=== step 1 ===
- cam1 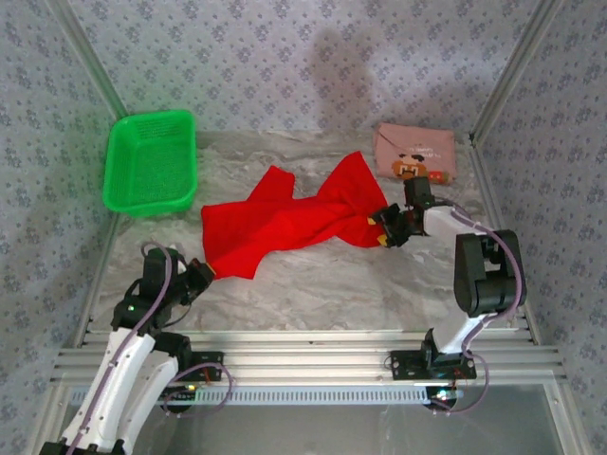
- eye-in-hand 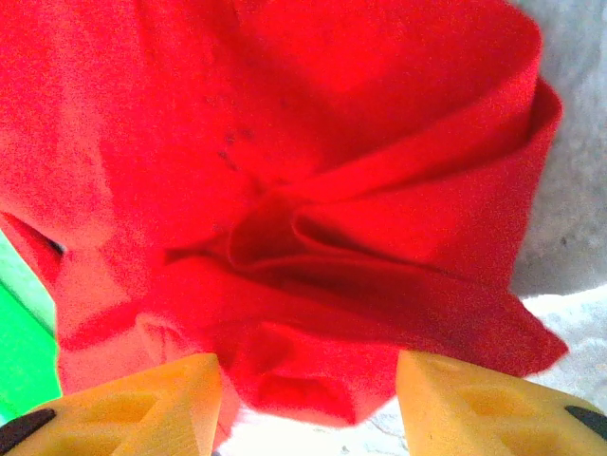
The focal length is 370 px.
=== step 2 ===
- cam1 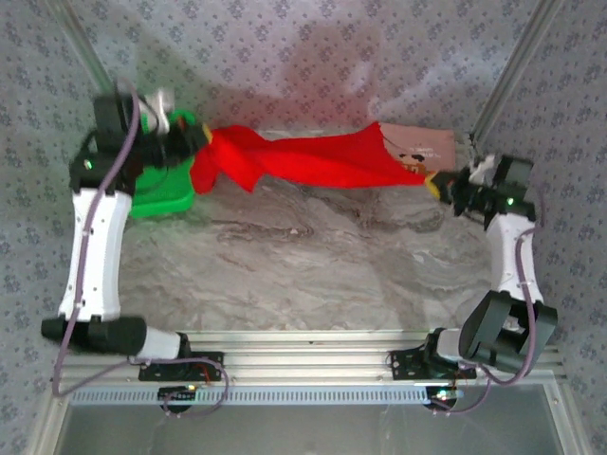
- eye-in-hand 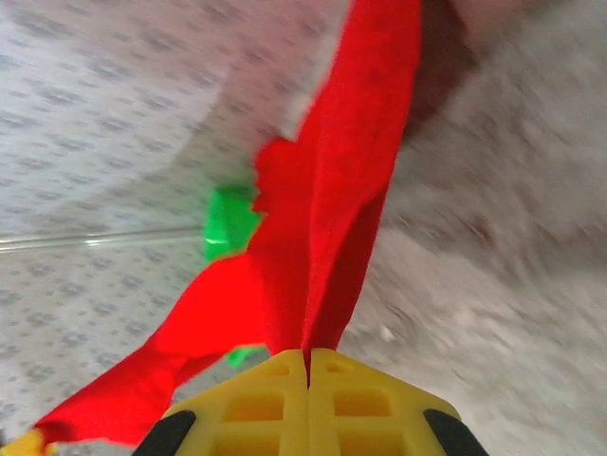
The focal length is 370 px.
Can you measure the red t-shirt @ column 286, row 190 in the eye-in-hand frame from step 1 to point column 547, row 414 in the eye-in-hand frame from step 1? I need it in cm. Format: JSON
{"answer_cm": 7}
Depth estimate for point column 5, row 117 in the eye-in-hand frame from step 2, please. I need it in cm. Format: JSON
{"answer_cm": 52}
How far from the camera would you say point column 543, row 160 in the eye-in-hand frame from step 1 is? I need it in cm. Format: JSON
{"answer_cm": 7}
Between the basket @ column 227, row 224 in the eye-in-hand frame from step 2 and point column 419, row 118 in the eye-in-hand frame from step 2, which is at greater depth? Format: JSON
{"answer": "basket @ column 227, row 224 in the eye-in-hand frame from step 2"}
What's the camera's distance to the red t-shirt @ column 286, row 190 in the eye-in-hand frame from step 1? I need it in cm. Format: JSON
{"answer_cm": 10}
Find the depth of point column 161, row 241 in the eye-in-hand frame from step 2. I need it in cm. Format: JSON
{"answer_cm": 99}
